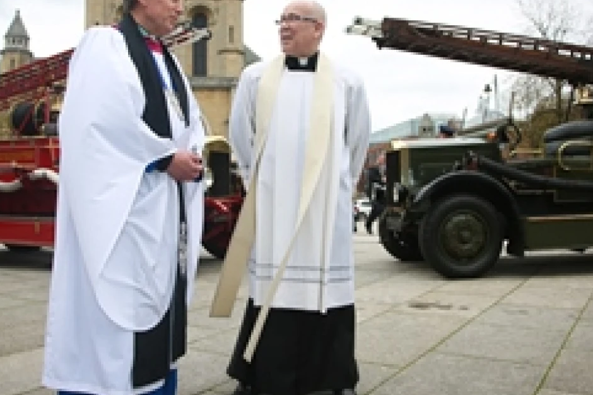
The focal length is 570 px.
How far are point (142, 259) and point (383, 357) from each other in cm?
175

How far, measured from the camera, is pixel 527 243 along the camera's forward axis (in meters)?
6.21

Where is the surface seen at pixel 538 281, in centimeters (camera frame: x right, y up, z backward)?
(243, -84, -587)

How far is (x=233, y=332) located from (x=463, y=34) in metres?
7.55

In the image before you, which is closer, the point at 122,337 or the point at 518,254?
the point at 122,337

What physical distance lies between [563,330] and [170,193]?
9.67 ft

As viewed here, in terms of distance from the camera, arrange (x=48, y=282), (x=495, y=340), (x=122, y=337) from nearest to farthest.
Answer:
(x=122, y=337) → (x=495, y=340) → (x=48, y=282)

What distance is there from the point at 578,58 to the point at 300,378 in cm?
922

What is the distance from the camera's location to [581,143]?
650 cm

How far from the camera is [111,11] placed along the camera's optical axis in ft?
132

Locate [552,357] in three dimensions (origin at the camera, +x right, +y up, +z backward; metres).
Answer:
(1.42, -0.89, -3.27)

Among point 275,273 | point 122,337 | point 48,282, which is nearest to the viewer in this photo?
point 122,337

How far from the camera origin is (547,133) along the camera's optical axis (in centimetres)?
684

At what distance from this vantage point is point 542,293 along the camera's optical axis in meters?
5.20

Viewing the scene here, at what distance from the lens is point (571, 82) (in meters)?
10.2

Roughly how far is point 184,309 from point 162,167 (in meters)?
0.61

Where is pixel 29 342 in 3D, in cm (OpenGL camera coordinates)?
(-169, -92, -358)

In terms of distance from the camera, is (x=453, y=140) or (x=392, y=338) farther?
(x=453, y=140)

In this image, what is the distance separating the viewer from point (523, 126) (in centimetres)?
2315

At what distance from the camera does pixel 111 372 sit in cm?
197

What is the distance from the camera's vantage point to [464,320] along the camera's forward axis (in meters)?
4.16

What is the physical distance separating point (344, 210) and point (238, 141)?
615 millimetres

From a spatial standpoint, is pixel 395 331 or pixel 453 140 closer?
pixel 395 331
